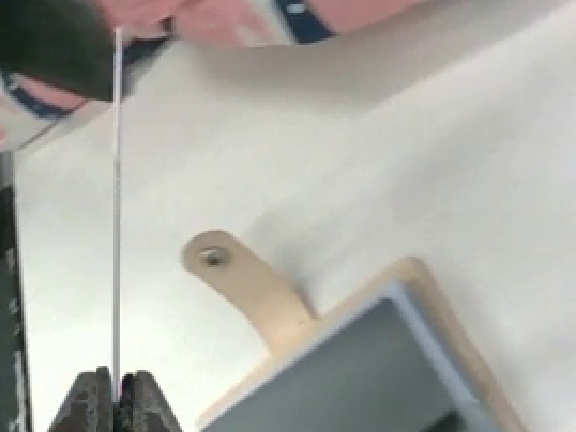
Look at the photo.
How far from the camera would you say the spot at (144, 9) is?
39.5 cm

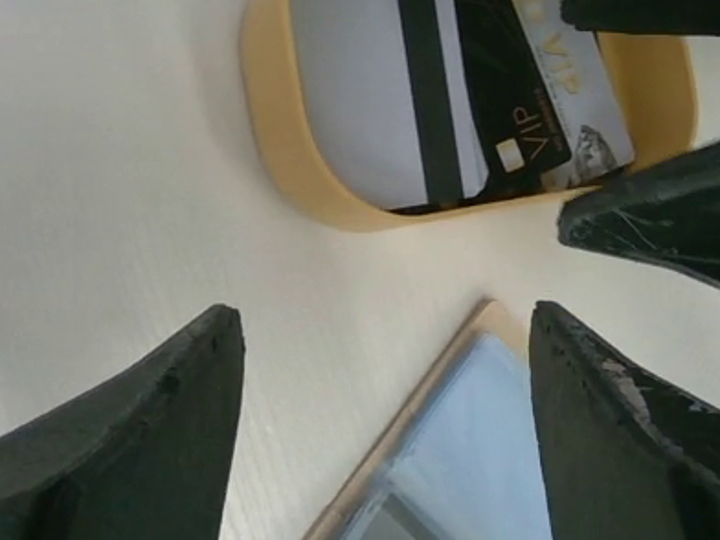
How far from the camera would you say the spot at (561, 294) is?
33.6 cm

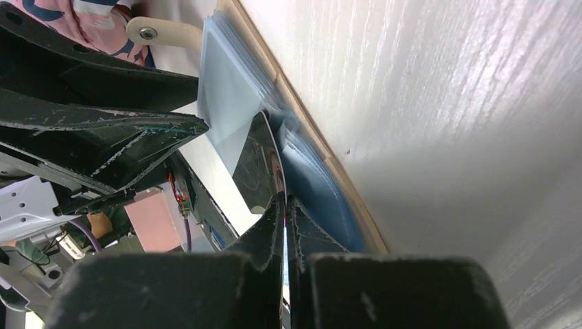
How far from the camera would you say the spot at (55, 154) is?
17.1 cm

